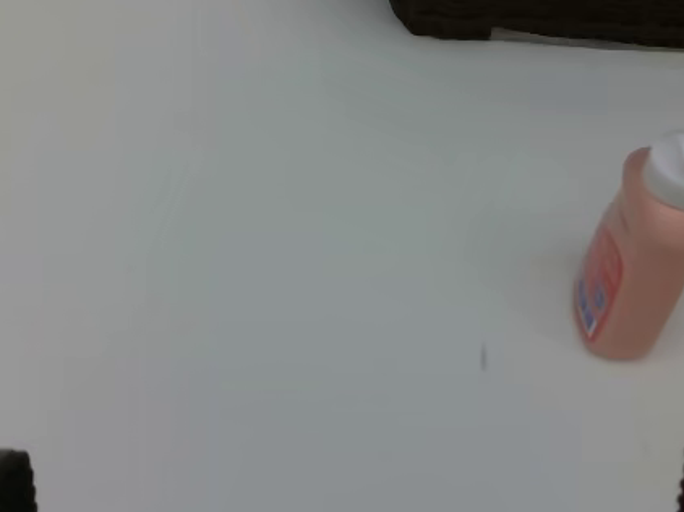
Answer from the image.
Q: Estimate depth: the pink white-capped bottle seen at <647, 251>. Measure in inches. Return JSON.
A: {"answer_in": 13.8}
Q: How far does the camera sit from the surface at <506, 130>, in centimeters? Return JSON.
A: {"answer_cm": 49.4}
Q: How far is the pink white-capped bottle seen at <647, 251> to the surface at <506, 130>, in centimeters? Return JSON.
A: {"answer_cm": 15.8}
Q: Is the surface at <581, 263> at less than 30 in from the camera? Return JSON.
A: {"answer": true}
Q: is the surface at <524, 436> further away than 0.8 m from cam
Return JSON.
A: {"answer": false}
